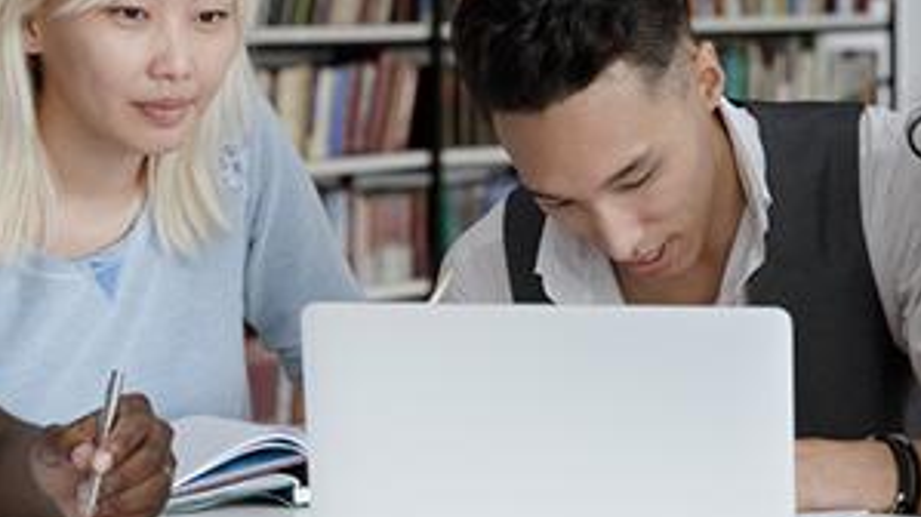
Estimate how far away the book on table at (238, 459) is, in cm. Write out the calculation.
Edge pixels: (176, 464), (307, 464)
Real span ≈ 10.5 cm
Span in pixels = 307 - 176 = 131 px
Focal length ≈ 2890 px
Distance = focal length * real span / span in pixels = 2890 * 10.5 / 131 = 231.6 cm
